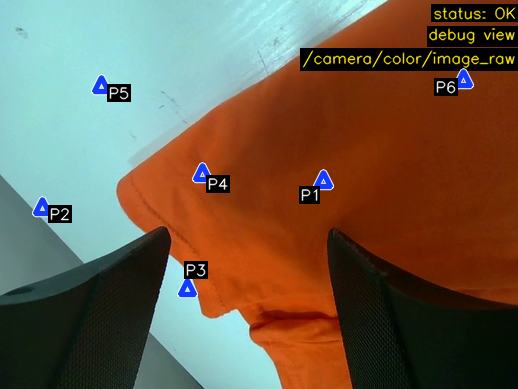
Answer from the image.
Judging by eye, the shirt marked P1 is 5.3 inches from the camera.
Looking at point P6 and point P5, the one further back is point P5.
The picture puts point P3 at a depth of 9.6 inches.
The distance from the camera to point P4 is 6.2 inches.
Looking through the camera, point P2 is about 10.8 inches away.
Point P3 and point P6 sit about 8.5 inches from each other.
